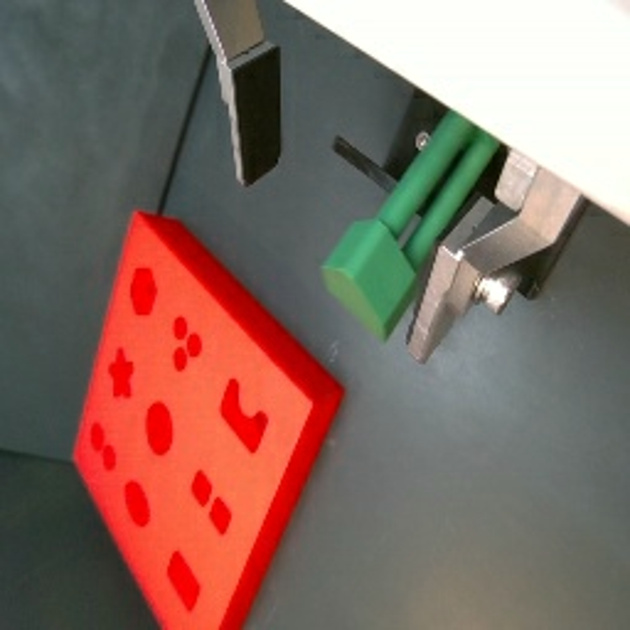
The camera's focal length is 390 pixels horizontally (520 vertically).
From where this photo was taken, how far away is pixel x=156, y=57, in cm? -> 36.0 centimeters
which one closer to camera, pixel x=350, y=591 or pixel x=513, y=525? -> Pixel x=513, y=525
What depth does the camera see pixel x=267, y=131 at, in cm? -> 15.8 centimeters
Please estimate how far pixel x=267, y=131 lies from pixel x=291, y=247. Answer in cm. -> 17.0 centimeters
Pixel x=109, y=97 and pixel x=281, y=493: which one is nearer to the camera? -> Pixel x=281, y=493
how far away is pixel x=291, y=247 from the camera in this shot
Answer in cm. -> 32.7 centimeters
